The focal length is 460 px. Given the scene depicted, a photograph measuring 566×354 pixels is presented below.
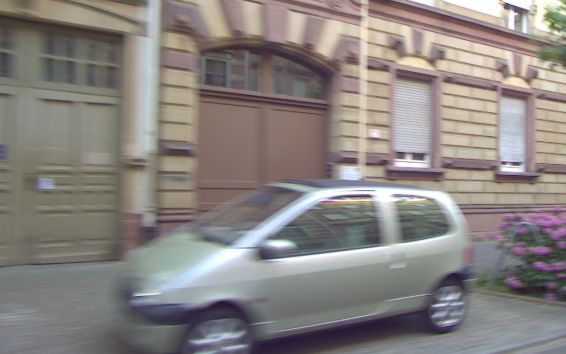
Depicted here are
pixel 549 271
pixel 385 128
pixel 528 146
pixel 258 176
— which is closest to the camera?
pixel 549 271

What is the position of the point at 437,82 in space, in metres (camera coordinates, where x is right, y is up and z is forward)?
(3.52, 2.07, 10.11)

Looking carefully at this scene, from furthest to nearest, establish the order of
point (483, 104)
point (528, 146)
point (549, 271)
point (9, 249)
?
point (528, 146) > point (483, 104) > point (9, 249) > point (549, 271)

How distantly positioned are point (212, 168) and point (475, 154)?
6329mm

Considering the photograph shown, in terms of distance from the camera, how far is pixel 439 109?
10.2m

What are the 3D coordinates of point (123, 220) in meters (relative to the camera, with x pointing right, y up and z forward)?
(-2.42, -0.64, 7.39)

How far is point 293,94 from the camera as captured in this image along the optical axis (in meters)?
10.8

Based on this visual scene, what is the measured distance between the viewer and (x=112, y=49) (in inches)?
300

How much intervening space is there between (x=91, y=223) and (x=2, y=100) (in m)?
2.06

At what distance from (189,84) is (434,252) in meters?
5.03

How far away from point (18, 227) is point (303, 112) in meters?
4.95

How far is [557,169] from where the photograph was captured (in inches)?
471

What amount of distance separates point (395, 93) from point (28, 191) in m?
6.96

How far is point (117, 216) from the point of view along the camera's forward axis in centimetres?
753

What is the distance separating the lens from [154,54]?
7.63 metres

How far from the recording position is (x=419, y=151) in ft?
34.1

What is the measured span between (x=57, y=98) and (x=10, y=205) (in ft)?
5.33

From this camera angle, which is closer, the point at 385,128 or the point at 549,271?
the point at 549,271

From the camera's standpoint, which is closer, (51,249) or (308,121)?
(51,249)

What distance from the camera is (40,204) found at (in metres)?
7.21

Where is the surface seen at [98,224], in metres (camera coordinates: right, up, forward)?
(-2.82, -0.70, 7.48)

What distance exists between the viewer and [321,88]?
943 centimetres

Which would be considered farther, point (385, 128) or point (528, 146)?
point (528, 146)
